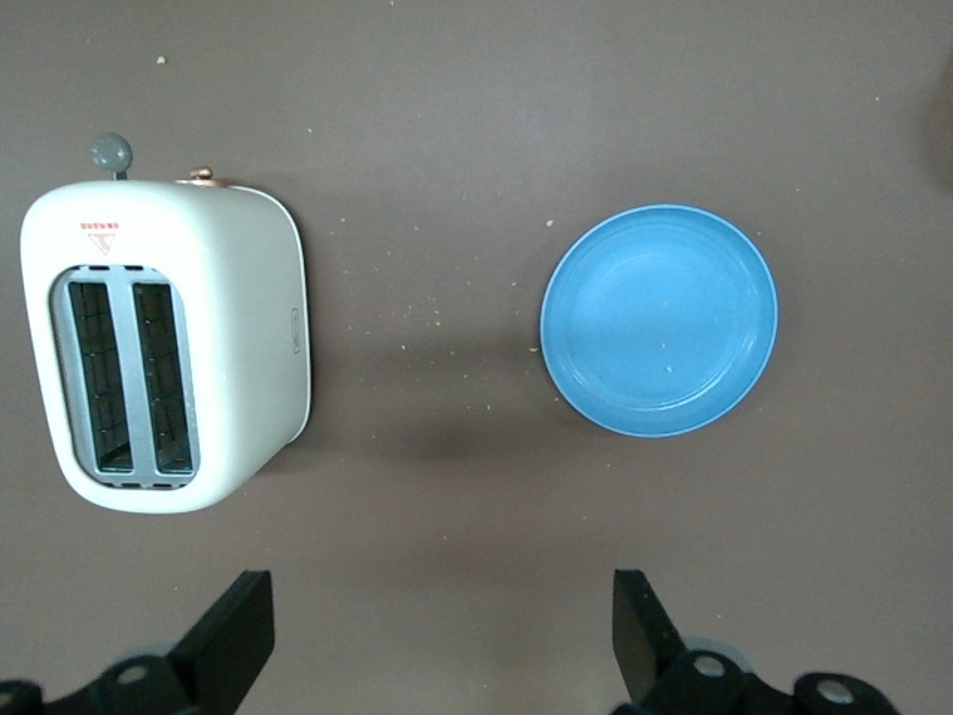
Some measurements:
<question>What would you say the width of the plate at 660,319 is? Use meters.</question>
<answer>0.198 meters</answer>
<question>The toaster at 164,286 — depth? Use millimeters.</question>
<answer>391 millimeters</answer>
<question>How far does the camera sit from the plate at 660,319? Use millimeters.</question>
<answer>504 millimeters</answer>
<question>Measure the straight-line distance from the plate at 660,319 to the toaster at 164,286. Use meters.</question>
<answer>0.390 meters</answer>
